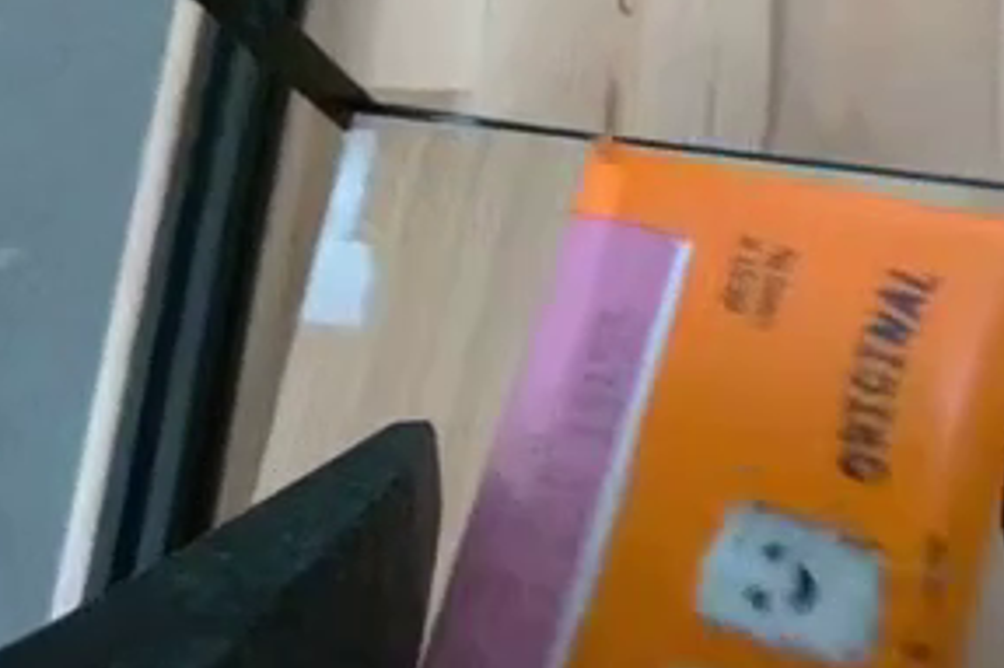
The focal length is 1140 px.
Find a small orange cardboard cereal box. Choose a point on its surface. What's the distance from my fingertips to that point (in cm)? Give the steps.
Where the fingertips would meet: at (727, 471), depth: about 11.0 cm
Small orange cardboard cereal box: at (694, 666), depth: about 8.8 cm
Ahead = object depth - fingertip depth = 8.8 - 11.0 = -2.2 cm
Right of the fingertips: about -0.4 cm
Down from the fingertips: about 1.2 cm
Distance = sqrt(ahead^2 + right^2 + down^2) = sqrt((-2.2)^2 + (-0.4)^2 + 1.2^2) = 2.5 cm
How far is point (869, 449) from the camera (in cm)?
8.8
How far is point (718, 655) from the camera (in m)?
0.088
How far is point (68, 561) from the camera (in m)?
0.275
